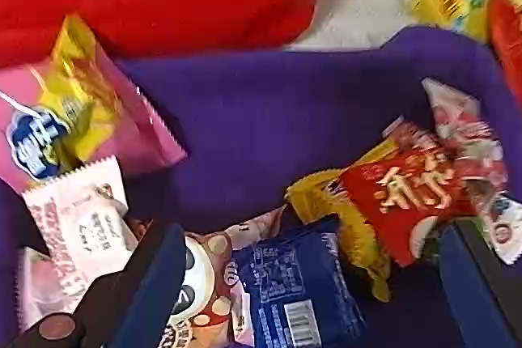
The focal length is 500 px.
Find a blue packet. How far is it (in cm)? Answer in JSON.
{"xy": [301, 300], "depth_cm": 20.7}
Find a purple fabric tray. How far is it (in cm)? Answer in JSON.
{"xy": [261, 120], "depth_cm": 31.7}
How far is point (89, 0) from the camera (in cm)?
26.1
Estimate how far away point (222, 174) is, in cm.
29.4
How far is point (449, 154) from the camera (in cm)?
28.7
